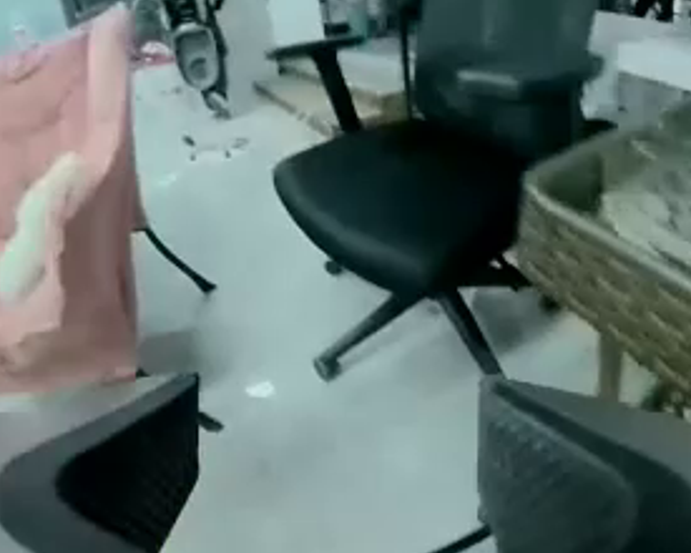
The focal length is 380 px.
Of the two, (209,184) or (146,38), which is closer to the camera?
(209,184)

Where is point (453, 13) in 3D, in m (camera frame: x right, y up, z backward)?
(0.246, 0.572, -0.699)

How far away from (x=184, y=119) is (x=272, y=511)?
290.7 cm

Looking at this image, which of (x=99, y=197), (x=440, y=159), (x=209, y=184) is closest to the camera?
(x=99, y=197)

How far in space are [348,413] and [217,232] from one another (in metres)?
0.93

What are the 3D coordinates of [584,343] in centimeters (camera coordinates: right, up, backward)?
(59.1, -18.3, -87.7)

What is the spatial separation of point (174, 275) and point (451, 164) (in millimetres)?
1057

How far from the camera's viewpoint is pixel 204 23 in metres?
2.07

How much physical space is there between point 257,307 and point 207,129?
1.88m

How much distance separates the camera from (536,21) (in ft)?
1.85

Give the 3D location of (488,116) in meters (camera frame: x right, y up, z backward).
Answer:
(0.309, 0.331, -0.733)

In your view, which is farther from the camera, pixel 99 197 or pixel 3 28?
pixel 3 28

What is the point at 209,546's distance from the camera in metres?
0.68

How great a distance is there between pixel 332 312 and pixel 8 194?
927 millimetres

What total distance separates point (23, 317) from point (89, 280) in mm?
137

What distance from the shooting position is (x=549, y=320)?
3.126 ft

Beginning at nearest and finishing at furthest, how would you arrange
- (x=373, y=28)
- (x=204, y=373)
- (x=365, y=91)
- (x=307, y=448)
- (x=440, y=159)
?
1. (x=440, y=159)
2. (x=307, y=448)
3. (x=204, y=373)
4. (x=365, y=91)
5. (x=373, y=28)

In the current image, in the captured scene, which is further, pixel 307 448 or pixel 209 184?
pixel 209 184

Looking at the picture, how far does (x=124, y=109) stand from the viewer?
65.2 centimetres

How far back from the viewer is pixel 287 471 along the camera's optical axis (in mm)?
785

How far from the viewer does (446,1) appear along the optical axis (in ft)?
2.31

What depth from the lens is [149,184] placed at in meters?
1.93

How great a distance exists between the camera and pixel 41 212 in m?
0.52
